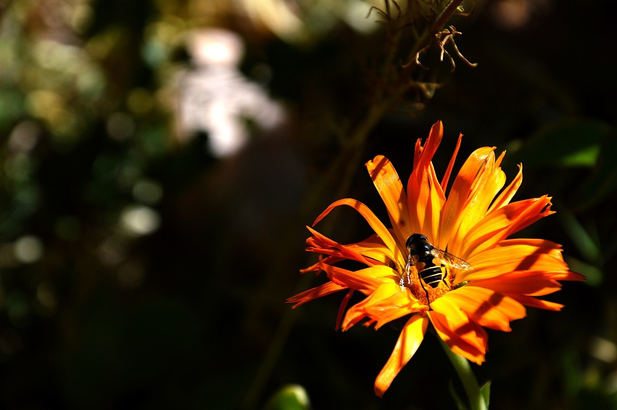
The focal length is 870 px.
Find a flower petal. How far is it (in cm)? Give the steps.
Location: (426, 188)
Opposite edges: (427, 237), (436, 123)
Apparent size = sqrt((436 - 427)**2 + (237 - 123)**2) = 114 px
Physical size ~ 2.3 cm
Depth = focal length * physical size / apparent size = 870 * 2.3 / 114 = 17.6 cm
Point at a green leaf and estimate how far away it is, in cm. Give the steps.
Location: (564, 145)
Opposite edges: (514, 156), (609, 132)
Apparent size = sqrt((609 - 514)**2 + (156 - 132)**2) = 98 px
Physical size ~ 2.5 cm
Depth = focal length * physical size / apparent size = 870 * 2.5 / 98 = 22.2 cm
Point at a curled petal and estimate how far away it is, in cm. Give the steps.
Location: (462, 192)
Opposite edges: (437, 245), (484, 147)
Apparent size = sqrt((484 - 437)**2 + (245 - 147)**2) = 109 px
Physical size ~ 2.1 cm
Depth = focal length * physical size / apparent size = 870 * 2.1 / 109 = 16.8 cm
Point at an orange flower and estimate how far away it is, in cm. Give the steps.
Location: (448, 232)
Opposite edges: (290, 299), (552, 212)
Apparent size = sqrt((552 - 290)**2 + (299 - 212)**2) = 276 px
Physical size ~ 5.3 cm
Depth = focal length * physical size / apparent size = 870 * 5.3 / 276 = 16.7 cm
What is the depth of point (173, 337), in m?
0.31
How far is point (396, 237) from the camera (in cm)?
18.6
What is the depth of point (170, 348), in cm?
31.2
